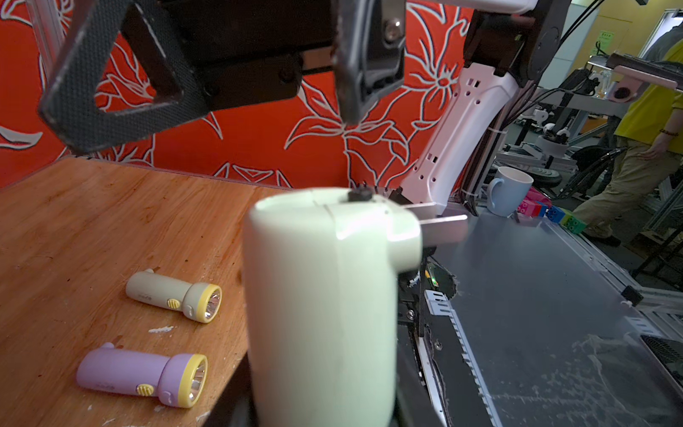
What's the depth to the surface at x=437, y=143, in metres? The camera is 0.416 metres from the surface at x=437, y=143.
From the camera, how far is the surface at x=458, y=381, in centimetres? About 39.0 centimetres from the camera.
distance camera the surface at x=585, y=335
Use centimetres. The camera is 49.4 centimetres from the surface at x=585, y=335.
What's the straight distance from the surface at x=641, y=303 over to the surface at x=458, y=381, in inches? They're about 17.9 inches apart.
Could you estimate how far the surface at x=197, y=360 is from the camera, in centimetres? Approximately 30.6 centimetres.
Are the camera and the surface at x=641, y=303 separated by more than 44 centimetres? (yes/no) yes
